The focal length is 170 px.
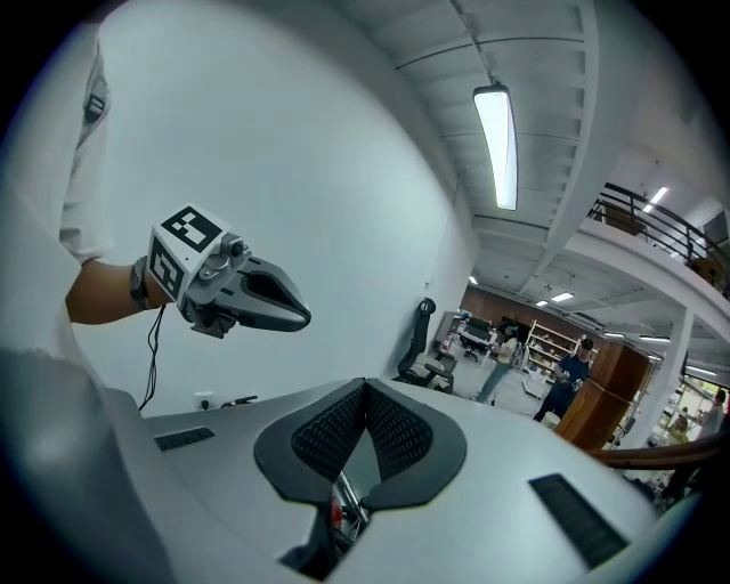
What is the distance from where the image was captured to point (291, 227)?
2.219 feet

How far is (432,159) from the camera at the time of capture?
1.174 meters

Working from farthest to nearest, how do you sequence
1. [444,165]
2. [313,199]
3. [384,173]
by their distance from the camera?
1. [444,165]
2. [384,173]
3. [313,199]

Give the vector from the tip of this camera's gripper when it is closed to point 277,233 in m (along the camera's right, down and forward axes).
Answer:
(-0.362, -0.303, 0.538)

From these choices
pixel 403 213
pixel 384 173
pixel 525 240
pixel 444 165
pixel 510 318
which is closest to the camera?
pixel 384 173

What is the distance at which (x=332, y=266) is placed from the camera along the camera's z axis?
88.8 cm

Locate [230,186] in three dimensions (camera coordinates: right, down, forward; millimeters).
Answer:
(-486, -384, 461)

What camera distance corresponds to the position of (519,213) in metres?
1.688

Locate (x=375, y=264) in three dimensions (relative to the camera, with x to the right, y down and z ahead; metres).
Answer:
(0.056, -0.195, 1.114)

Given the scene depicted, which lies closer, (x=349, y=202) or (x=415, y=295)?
(x=349, y=202)

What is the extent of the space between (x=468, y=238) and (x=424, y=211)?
4.871ft

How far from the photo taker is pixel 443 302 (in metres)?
2.344

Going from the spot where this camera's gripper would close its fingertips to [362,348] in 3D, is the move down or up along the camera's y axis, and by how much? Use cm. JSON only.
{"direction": "down", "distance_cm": 37.5}

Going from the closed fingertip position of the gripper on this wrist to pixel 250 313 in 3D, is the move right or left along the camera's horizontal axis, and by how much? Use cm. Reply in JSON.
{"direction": "left", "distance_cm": 11.2}

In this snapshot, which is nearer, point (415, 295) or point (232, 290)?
point (232, 290)

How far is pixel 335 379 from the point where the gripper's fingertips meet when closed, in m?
1.278

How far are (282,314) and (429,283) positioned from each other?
5.896ft

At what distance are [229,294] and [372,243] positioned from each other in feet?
3.118

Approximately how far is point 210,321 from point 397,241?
1.182 metres

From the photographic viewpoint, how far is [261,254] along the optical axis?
2.062 feet

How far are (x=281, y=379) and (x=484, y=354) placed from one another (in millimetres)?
6199

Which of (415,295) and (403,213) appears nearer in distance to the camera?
(403,213)

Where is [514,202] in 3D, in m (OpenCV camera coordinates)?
(1.297, -0.804, 1.134)

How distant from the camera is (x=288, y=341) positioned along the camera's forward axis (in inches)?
32.94

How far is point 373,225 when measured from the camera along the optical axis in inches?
39.13

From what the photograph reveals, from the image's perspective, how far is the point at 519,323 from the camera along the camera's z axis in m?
4.837

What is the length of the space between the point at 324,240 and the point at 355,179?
36.1 cm
